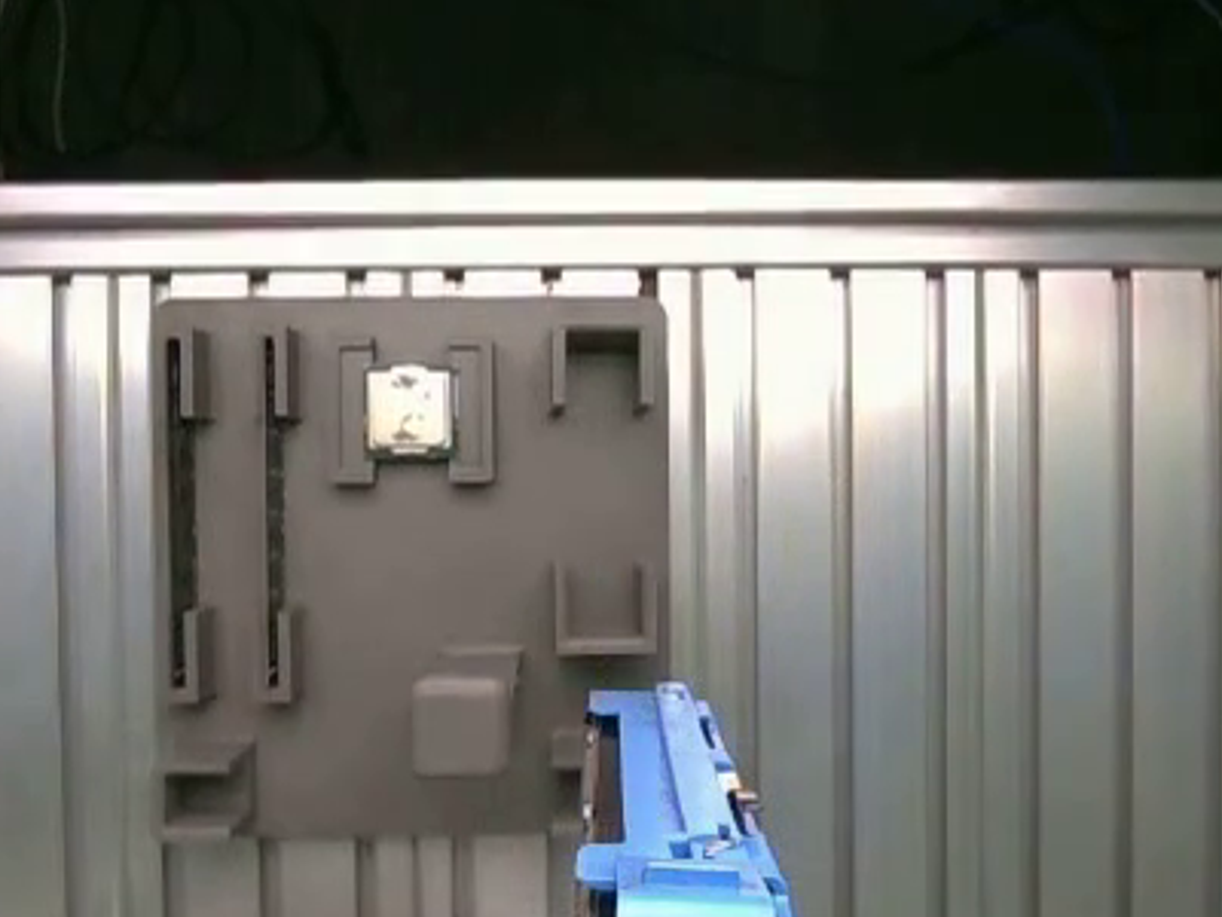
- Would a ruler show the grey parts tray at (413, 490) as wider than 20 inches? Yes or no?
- No.
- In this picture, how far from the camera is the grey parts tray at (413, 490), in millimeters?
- It's roughly 484 millimeters from the lens.
